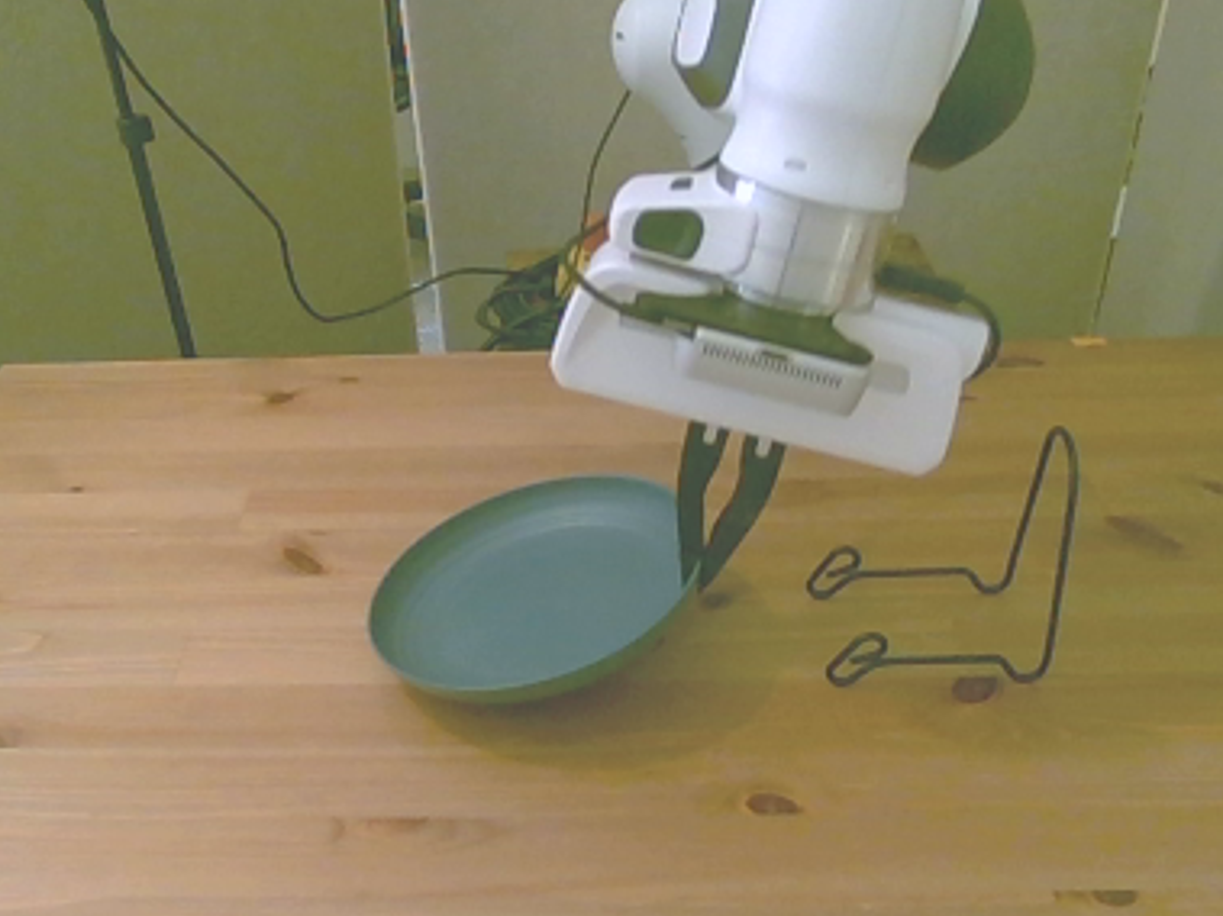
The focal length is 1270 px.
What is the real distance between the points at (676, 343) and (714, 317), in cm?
2.2
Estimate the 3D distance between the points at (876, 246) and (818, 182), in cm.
4.4
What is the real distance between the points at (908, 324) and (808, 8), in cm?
15.4
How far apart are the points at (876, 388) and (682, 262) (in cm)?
11.4
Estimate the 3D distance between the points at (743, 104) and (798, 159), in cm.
4.2
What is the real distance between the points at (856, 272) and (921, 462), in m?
0.108
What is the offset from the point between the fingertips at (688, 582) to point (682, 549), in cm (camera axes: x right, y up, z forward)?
-0.5, 1.9, -2.0
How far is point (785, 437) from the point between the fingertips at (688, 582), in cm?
10.6
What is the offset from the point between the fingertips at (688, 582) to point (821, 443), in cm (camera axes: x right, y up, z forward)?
5.9, 7.4, -6.1
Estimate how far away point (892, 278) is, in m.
0.597
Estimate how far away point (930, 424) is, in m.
0.608
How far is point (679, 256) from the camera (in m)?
0.575
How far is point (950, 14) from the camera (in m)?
0.525
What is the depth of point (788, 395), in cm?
61.2
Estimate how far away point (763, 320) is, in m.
0.586
